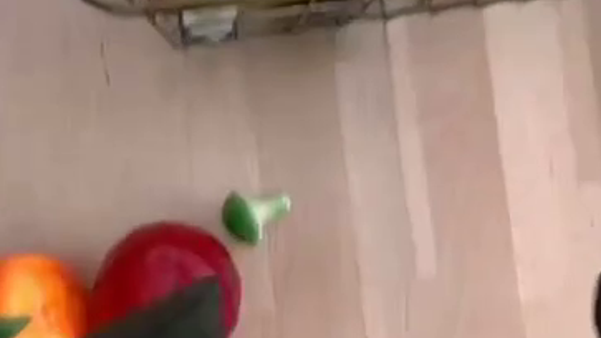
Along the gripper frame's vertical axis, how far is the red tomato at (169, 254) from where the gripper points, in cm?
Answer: 4.5cm down
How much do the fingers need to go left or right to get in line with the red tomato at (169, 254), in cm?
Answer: 9.1cm to the left
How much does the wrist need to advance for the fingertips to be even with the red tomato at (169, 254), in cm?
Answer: 12.2cm
